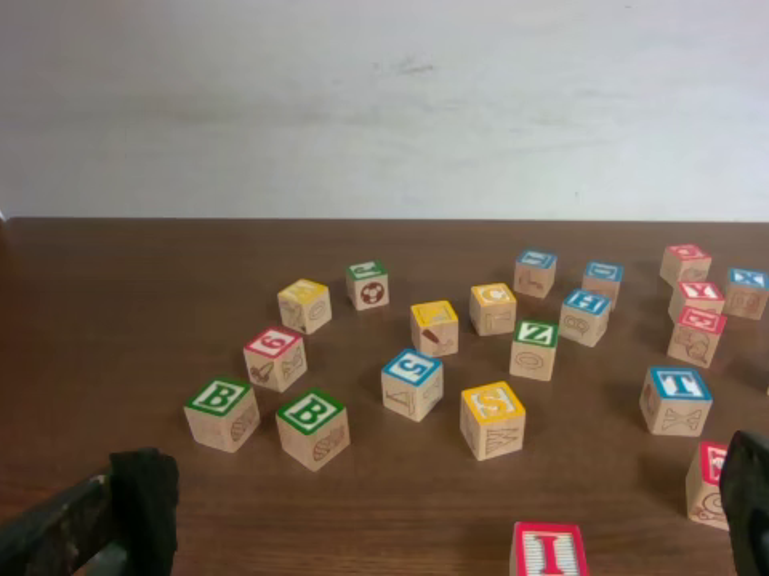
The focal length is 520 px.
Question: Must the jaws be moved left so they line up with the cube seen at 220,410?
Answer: Yes.

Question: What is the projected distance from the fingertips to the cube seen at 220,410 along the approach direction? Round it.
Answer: 0.17 meters.

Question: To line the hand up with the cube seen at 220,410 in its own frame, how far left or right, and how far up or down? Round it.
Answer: Left: 0.12 meters and down: 0.13 meters.

